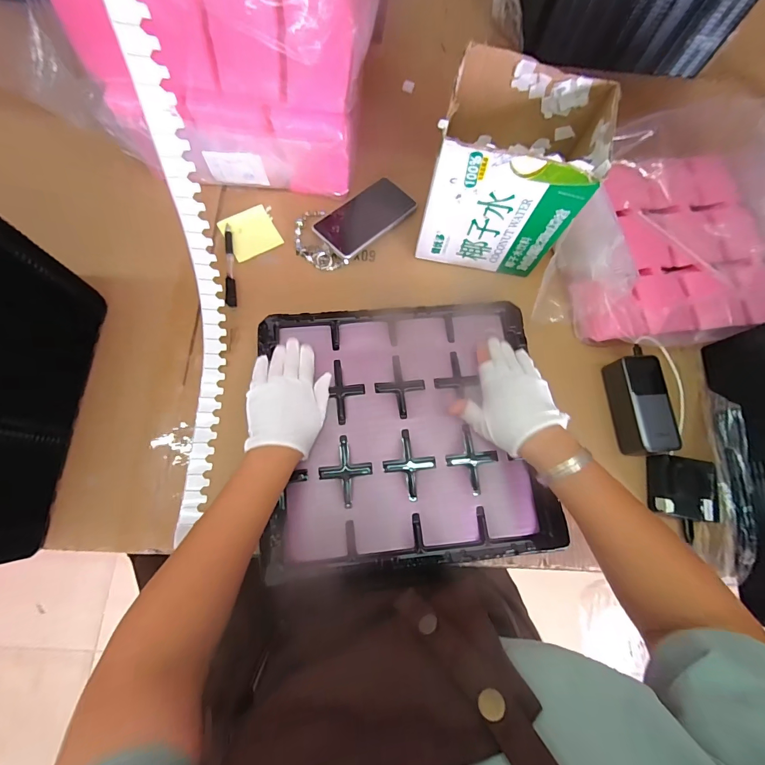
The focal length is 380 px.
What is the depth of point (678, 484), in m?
0.491
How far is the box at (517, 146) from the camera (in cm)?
51.1
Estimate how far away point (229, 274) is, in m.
0.562
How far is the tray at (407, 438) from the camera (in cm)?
49.5
